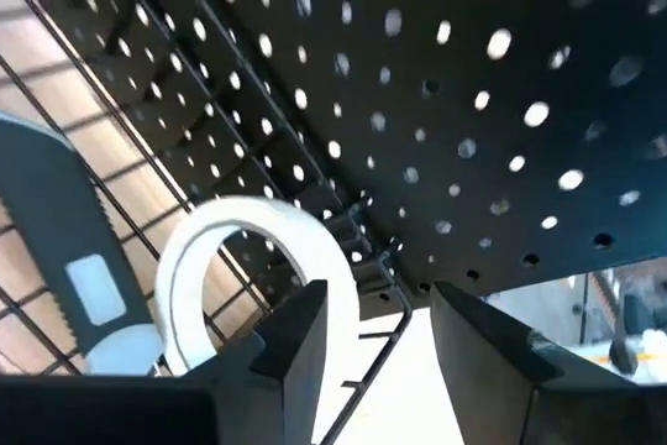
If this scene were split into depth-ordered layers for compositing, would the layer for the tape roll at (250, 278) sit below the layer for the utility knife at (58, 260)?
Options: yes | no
yes
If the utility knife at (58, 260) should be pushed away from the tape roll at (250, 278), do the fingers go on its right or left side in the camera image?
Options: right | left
right
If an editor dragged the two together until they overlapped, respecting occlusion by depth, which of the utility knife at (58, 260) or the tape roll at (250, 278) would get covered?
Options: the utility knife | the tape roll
the tape roll
